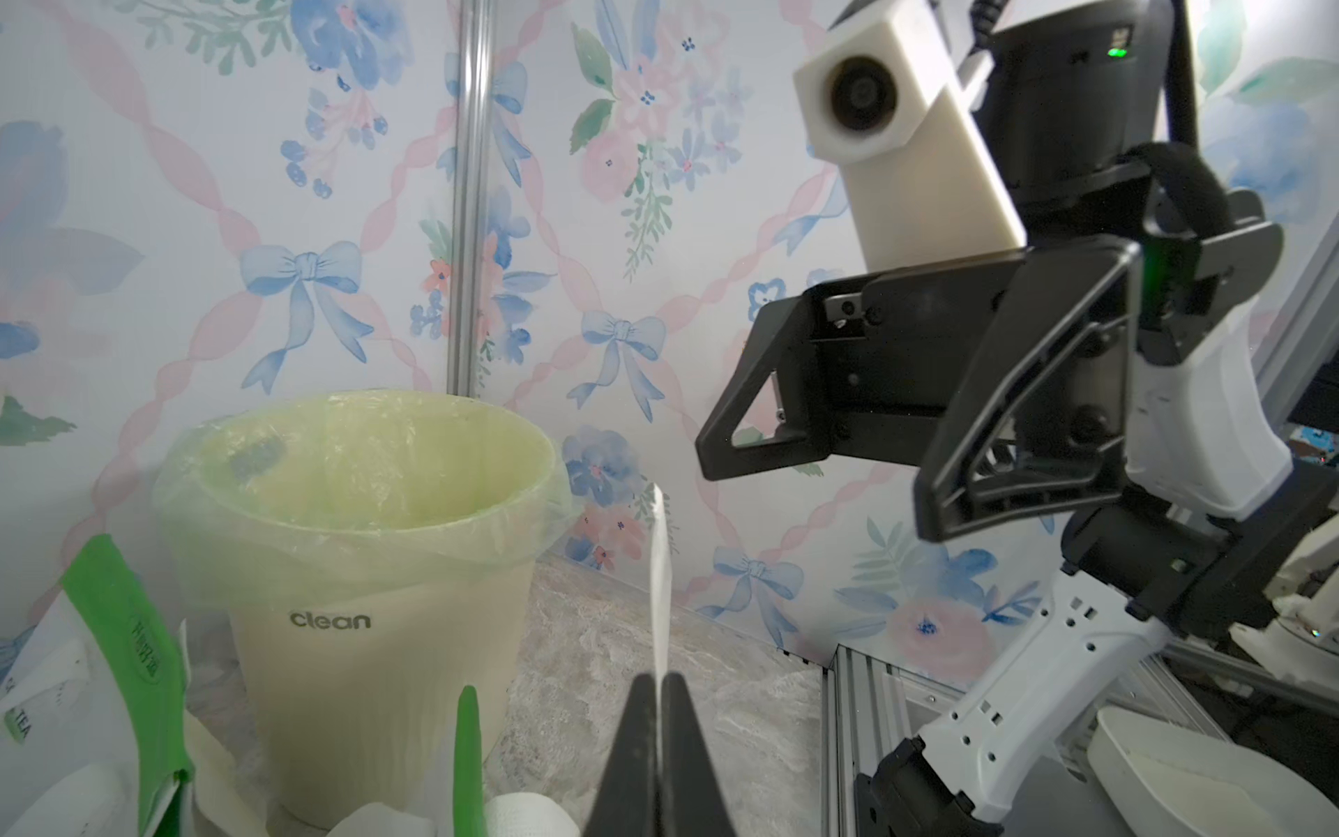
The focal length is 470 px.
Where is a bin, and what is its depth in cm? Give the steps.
Location: (365, 602)
Edge pixels: (235, 640), (574, 518)
Apparent size = sqrt((574 - 235)^2 + (640 - 518)^2) = 360 px
Actual size ≈ 24.7 cm
Depth = focal length * actual size / apparent size = 470 * 24.7 / 360 = 32.2 cm
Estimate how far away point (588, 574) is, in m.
0.773
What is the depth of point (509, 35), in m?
0.672
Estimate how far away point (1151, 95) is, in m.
0.179
